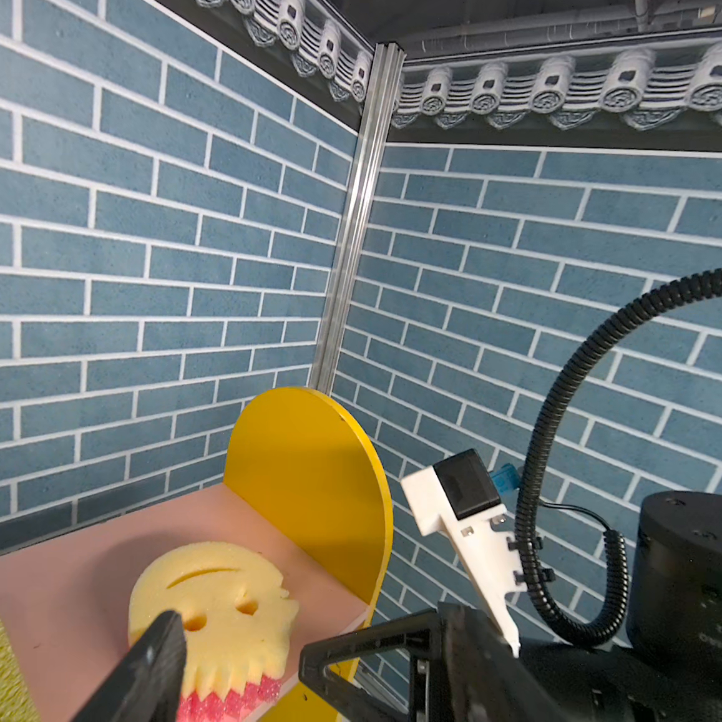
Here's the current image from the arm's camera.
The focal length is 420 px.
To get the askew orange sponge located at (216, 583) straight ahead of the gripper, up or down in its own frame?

Down.

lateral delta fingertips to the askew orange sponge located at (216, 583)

Left: 6.0 cm.

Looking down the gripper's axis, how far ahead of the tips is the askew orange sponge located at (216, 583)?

About 13.4 cm.

